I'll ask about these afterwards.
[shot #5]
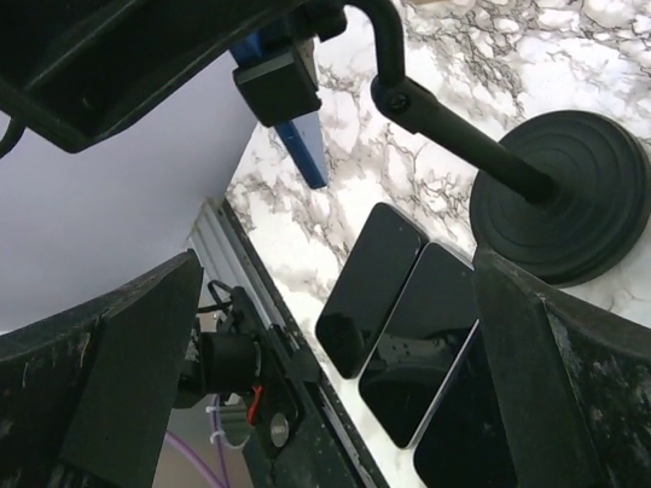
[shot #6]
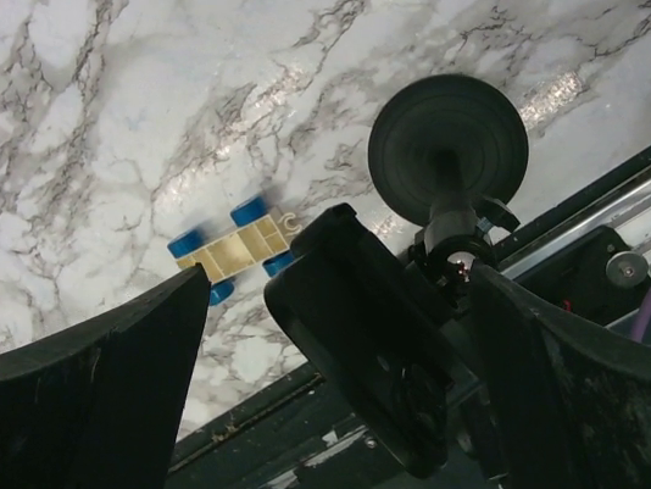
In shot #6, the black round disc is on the right.
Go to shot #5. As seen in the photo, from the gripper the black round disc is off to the right.
